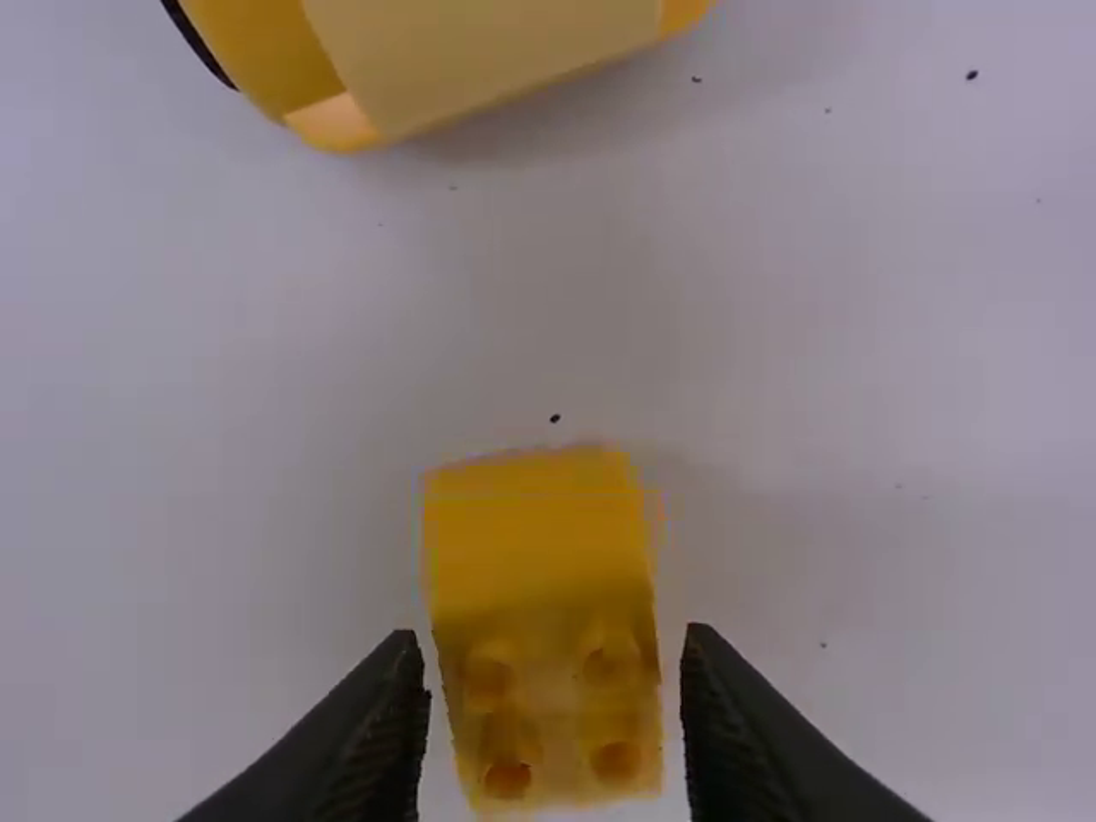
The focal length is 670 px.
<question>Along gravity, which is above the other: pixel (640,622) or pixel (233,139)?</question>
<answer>Pixel (640,622).</answer>
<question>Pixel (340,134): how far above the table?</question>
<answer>Around 0.8 inches.</answer>
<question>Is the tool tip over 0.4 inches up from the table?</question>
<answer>Yes.</answer>
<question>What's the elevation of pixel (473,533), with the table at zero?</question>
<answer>Around 0.8 inches.</answer>
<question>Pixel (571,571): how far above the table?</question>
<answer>Around 1.0 inches.</answer>
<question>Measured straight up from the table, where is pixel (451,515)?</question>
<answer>Around 0.6 inches.</answer>
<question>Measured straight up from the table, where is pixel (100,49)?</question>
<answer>Around 0.0 inches.</answer>
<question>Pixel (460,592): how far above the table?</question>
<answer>Around 1.0 inches.</answer>
